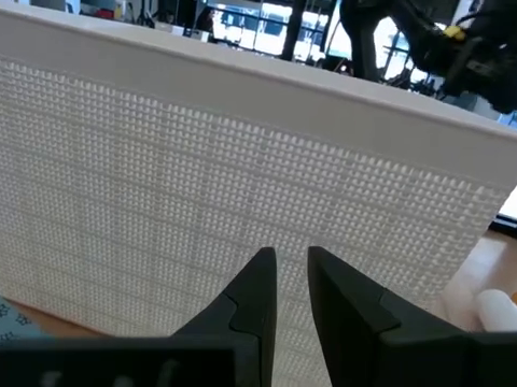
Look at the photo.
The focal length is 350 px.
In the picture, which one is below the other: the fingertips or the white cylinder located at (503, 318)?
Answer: The white cylinder located at (503, 318)
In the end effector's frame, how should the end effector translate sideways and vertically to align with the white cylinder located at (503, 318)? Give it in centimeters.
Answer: Right by 24.2 cm, then down by 18.2 cm
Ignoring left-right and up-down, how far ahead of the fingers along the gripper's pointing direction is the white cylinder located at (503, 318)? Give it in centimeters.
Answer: Roughly 19.3 cm
